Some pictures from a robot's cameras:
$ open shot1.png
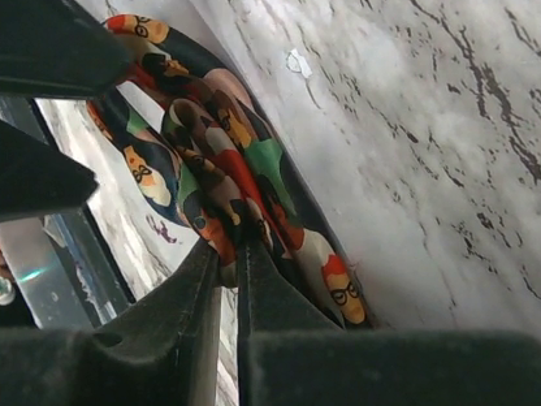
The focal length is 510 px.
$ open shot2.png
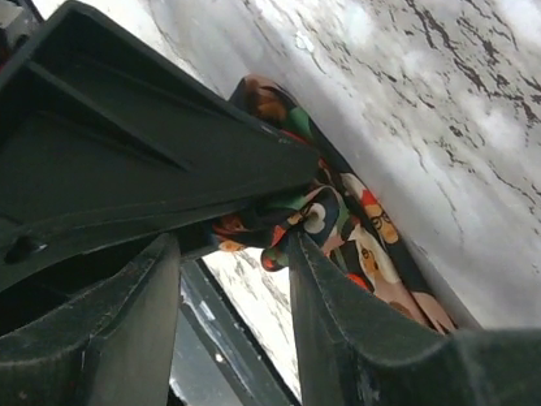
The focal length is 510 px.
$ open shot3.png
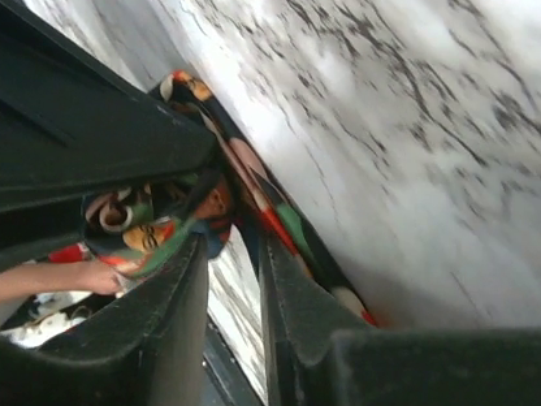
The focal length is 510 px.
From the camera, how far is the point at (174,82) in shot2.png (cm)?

13.4 cm

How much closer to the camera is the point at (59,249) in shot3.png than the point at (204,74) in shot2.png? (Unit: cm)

2.8 cm

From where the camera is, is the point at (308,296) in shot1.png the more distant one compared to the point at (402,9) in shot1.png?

yes

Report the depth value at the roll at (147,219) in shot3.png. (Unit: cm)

14.0 cm

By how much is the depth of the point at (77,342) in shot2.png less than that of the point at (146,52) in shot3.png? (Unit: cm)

10.5 cm

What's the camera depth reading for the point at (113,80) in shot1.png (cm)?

10.9 cm

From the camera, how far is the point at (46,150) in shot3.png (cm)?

12.9 cm

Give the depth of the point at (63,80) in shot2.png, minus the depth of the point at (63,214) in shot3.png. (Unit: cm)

-3.9 cm

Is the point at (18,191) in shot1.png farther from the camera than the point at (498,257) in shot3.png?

yes

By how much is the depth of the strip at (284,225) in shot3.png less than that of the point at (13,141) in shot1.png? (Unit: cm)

2.7 cm

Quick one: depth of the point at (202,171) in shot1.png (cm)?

13.1 cm

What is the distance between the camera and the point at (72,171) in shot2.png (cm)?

12.0 cm

